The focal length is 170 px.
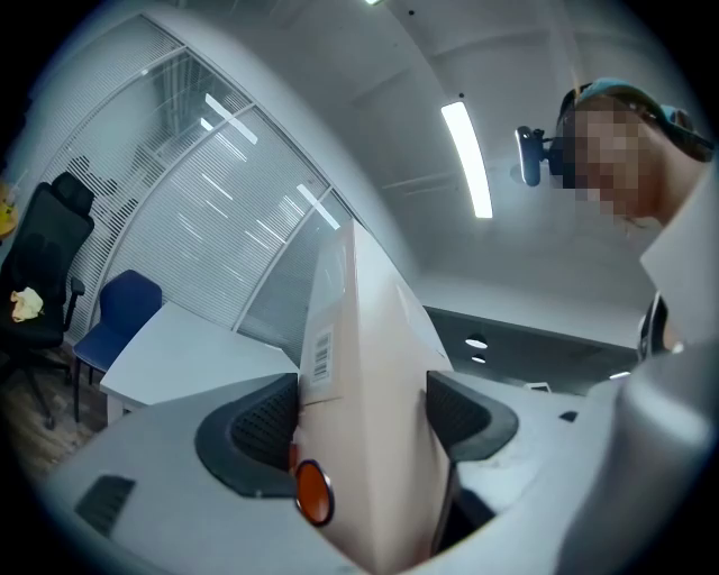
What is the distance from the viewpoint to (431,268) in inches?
111.52

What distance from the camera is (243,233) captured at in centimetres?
109.4

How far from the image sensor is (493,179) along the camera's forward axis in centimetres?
155.4

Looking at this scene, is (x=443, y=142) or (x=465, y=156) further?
(x=443, y=142)

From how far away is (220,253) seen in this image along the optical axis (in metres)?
1.002

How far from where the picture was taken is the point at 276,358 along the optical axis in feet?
3.684

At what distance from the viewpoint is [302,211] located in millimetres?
1404

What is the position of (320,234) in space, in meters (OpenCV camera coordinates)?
(-0.376, -0.504, 1.565)

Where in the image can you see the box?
(365, 370)

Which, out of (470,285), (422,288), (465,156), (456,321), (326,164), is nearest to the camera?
(465,156)

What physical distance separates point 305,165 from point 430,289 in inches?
95.12

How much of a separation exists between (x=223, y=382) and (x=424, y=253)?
321.5cm

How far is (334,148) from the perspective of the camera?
57.39 inches

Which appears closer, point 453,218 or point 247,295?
point 247,295

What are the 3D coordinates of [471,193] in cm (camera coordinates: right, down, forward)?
(109.4, -91.6, 137.2)

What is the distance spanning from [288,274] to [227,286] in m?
0.499

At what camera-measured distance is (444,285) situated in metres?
2.544

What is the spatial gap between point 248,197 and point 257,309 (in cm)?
88.8
